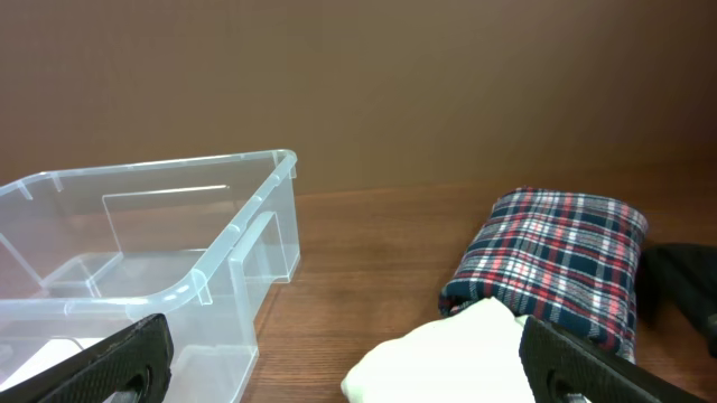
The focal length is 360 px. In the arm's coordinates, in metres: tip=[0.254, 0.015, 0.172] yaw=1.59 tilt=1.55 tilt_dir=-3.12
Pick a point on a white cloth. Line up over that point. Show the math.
White cloth: at (452, 363)
Going straight down, the gripper lands: below the picture
Error right in the picture ≈ 0.044 m
Error up in the picture ≈ 0.088 m
Picture right, in the arm's axes = (cos(yaw), sin(yaw)) = (cos(1.59), sin(1.59)) = (-0.019, 1.000)
Picture up, in the arm's axes = (-sin(yaw), cos(yaw)) = (-1.000, -0.019)
Move = error right × picture right + error up × picture up = 0.044 × (-0.019, 1.000) + 0.088 × (-1.000, -0.019) = (-0.089, 0.042) m
New position = tip + move = (0.254, 0.015) + (-0.089, 0.042) = (0.165, 0.057) m
Length of the move = √((-0.089)² + 0.042²) = 0.098 m
Lined up before the move (within 0.02 m)? 0.098 ≥ 0.02, so no
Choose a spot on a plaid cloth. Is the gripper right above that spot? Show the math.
Plaid cloth: at (551, 256)
Going straight down, the gripper lands: below the picture
Error right in the picture ≈ 0.158 m
Error up in the picture ≈ 0.199 m
Picture right, in the arm's axes = (cos(yaw), sin(yaw)) = (cos(1.59), sin(1.59)) = (-0.019, 1.000)
Picture up, in the arm's axes = (-sin(yaw), cos(yaw)) = (-1.000, -0.019)
Move = error right × picture right + error up × picture up = 0.158 × (-0.019, 1.000) + 0.199 × (-1.000, -0.019) = (-0.202, 0.154) m
New position = tip + move = (0.254, 0.015) + (-0.202, 0.154) = (0.052, 0.169) m
Length of the move = √((-0.202)² + 0.154²) = 0.254 m
Lined up (within 0.02 m)? 0.254 ≥ 0.02, so no
